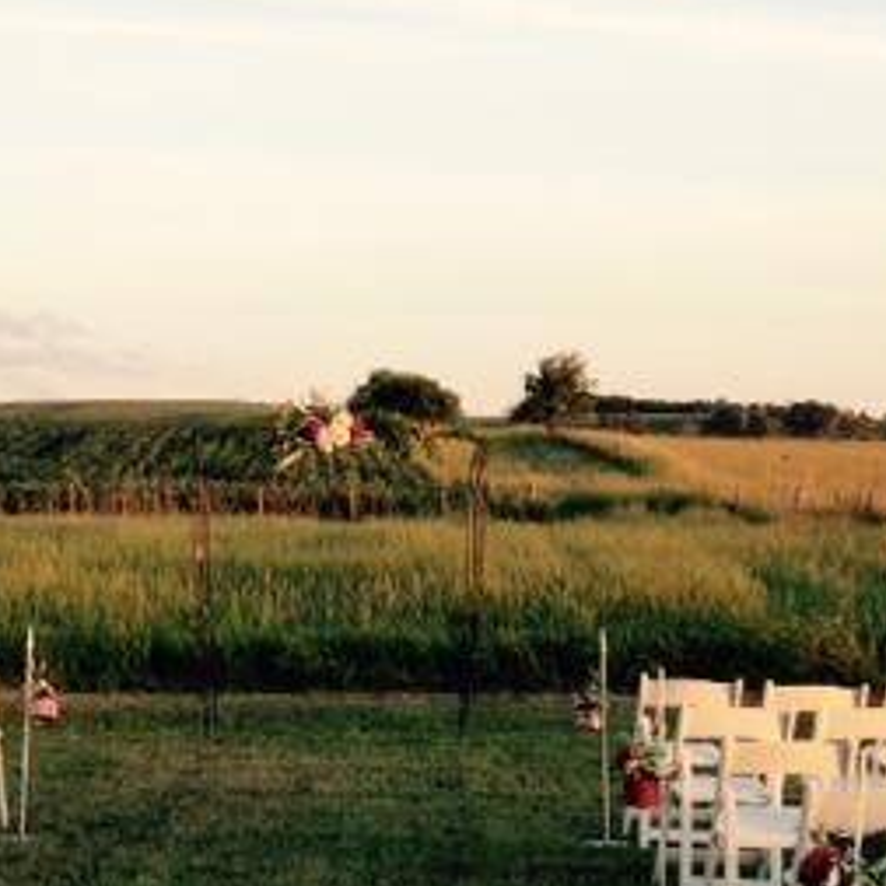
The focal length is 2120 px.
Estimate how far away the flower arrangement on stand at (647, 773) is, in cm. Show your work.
Edge pixels: (647, 741), (647, 812)
Physical span ≈ 32.0 cm
Span in the image = 812 − 741 = 71 px
Depth = focal length × physical span / span in the image = 2120 × 32.0 / 71 = 955.5 cm
